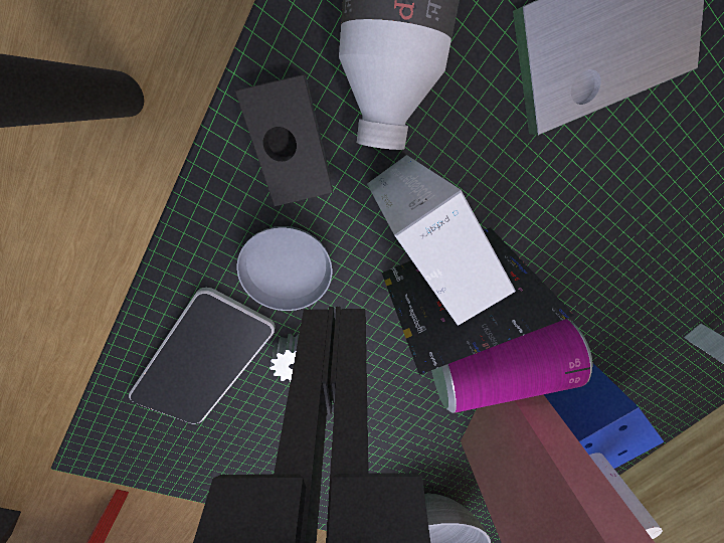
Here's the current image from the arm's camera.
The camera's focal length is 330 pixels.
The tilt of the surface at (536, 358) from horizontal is 43 degrees.
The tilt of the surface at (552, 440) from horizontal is 90 degrees.
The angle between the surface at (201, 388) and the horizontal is 0 degrees.
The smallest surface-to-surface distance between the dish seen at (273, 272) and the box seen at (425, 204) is 5.3 centimeters.
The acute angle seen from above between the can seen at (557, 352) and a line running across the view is 10 degrees.
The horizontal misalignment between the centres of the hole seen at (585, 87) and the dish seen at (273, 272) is 24.4 centimeters.
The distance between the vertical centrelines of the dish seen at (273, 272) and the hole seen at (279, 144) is 9.5 centimeters.
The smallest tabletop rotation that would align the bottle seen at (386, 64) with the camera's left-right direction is 83 degrees.
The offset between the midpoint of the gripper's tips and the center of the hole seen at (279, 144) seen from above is 5.6 centimeters.
